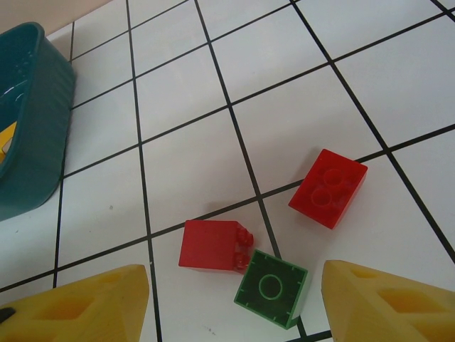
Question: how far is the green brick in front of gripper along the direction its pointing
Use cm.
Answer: 4.2cm

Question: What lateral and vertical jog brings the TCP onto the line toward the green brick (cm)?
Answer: 2.2cm to the right, 5.2cm down

